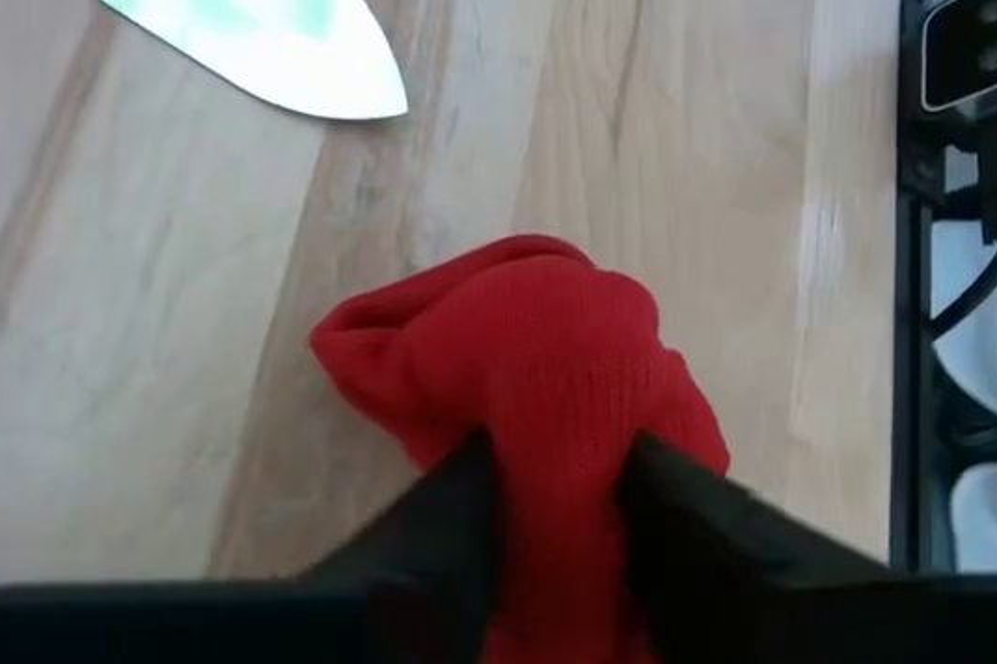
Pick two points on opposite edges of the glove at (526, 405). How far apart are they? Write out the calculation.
Actual span ≈ 6.5 cm
Edges: (449, 262), (634, 605)
Apparent span = sqrt((634 - 449)^2 + (605 - 262)^2) = 390 px
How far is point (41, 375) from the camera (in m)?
0.100
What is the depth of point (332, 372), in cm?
10.6
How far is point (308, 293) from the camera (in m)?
0.118
